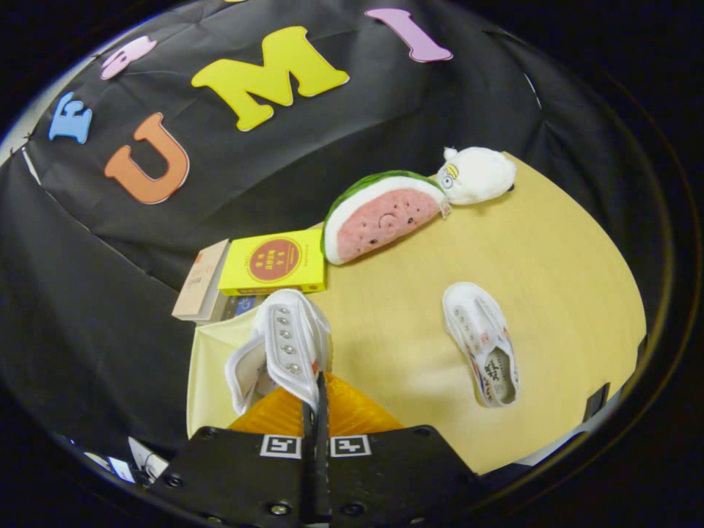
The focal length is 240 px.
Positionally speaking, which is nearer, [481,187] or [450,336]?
[450,336]

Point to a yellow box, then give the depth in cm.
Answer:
(274, 262), 53.7 cm

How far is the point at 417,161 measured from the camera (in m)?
0.690

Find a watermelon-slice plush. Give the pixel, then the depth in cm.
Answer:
(380, 218), 46.3 cm

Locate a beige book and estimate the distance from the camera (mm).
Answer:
[202,282], 556 mm

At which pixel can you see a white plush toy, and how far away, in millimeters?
(477, 174), 423 millimeters

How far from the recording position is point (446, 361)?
0.326 m

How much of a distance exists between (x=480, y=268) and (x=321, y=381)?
403mm

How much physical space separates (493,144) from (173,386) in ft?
5.862

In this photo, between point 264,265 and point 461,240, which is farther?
point 264,265

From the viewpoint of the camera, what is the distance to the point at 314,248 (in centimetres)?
55.3

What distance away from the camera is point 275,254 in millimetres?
552

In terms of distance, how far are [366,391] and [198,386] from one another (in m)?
0.295

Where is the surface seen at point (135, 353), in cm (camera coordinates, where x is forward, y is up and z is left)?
(58.9, -43.5, 88.6)

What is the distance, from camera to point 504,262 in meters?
0.393

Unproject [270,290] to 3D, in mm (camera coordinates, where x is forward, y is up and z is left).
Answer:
(512, -70, 185)

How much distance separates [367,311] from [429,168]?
594 mm

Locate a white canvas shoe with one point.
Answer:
(285, 348)

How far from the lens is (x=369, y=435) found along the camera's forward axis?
63mm

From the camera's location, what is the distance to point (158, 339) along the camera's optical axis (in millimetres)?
725

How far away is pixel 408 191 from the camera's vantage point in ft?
1.489

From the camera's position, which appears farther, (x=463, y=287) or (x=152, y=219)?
(x=152, y=219)

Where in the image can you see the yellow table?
(564, 293)
